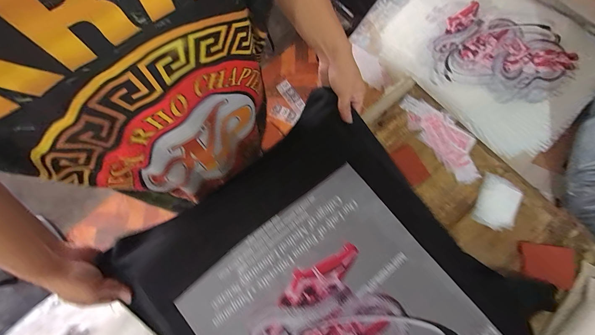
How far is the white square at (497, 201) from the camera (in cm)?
54.8
